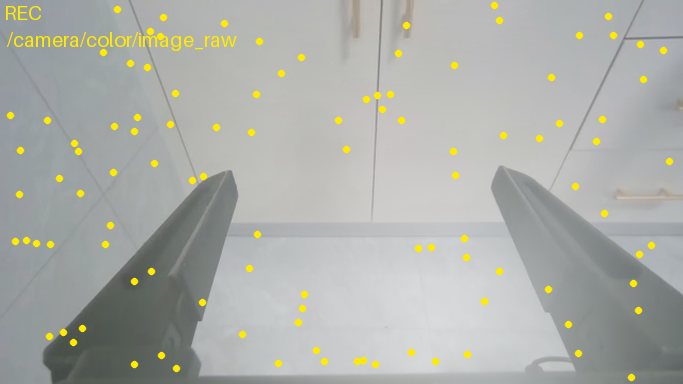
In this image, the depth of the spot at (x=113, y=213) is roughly 577 mm.
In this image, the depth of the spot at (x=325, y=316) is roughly 836 mm.
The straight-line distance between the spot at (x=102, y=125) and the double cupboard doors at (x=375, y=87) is 466 mm.
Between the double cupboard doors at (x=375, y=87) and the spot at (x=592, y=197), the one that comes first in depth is the double cupboard doors at (x=375, y=87).
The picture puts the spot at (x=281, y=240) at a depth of 1030 mm.
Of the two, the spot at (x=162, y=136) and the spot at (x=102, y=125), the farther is the spot at (x=162, y=136).
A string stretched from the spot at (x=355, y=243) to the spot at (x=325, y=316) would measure 242 mm.
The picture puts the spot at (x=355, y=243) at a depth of 1009 mm.
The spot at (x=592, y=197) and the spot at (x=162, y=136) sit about 991 mm from each other.
